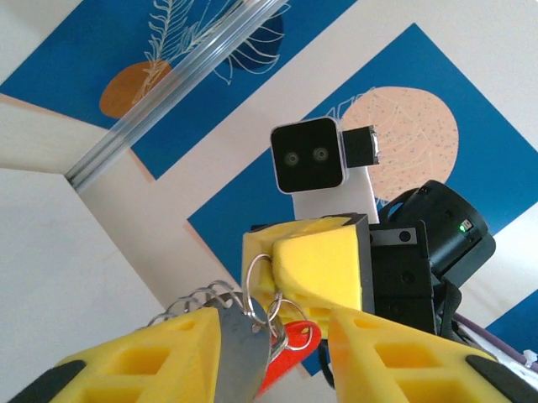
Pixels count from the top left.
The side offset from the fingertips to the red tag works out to 0.005 m right.
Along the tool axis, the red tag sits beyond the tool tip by 0.013 m.
